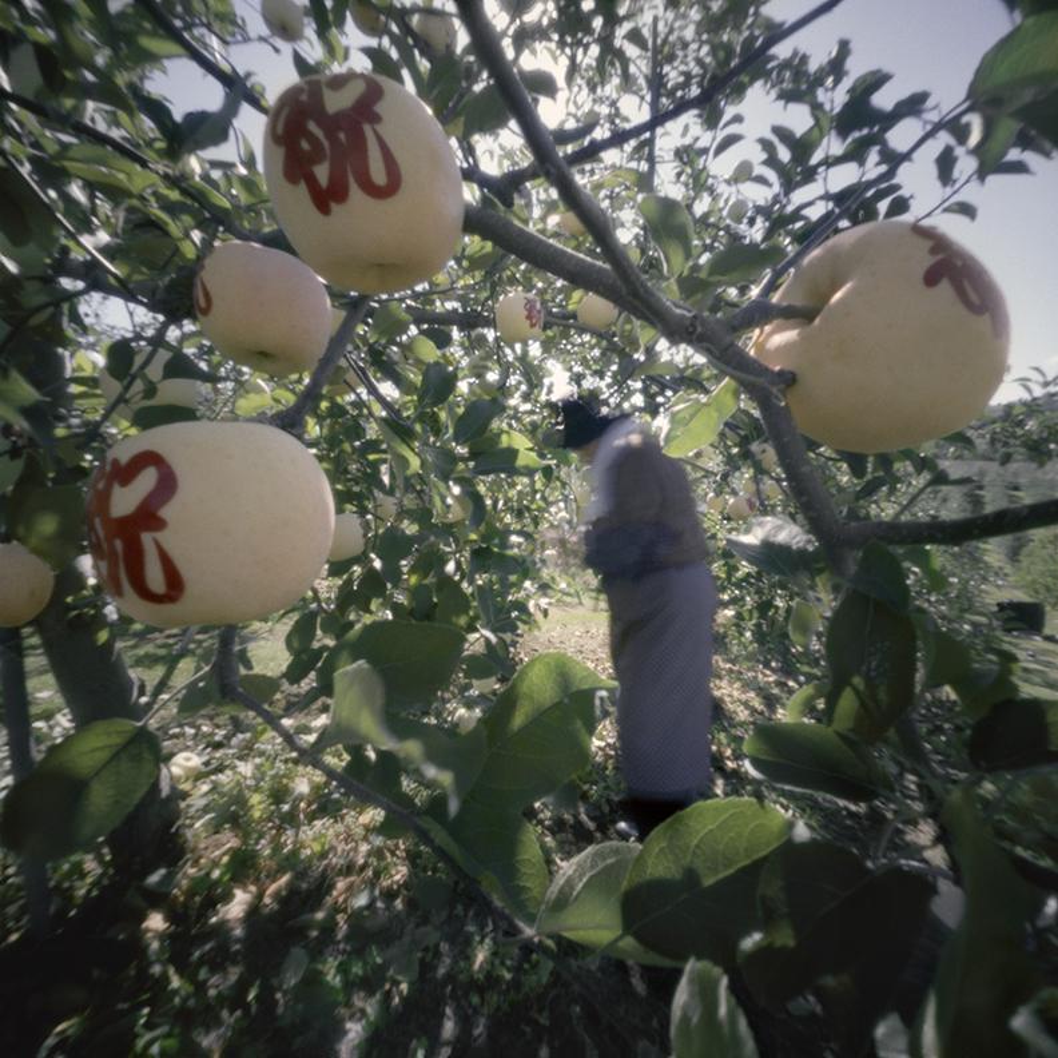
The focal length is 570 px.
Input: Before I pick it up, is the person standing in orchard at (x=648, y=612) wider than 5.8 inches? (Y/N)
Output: Y
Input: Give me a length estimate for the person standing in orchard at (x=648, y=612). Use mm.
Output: 1408 millimeters
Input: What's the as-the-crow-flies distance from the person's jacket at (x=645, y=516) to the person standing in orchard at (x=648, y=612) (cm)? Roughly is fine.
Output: 34 centimeters
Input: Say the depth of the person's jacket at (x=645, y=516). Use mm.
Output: 2007 millimeters
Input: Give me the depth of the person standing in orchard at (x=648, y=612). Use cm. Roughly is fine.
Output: 200 centimeters
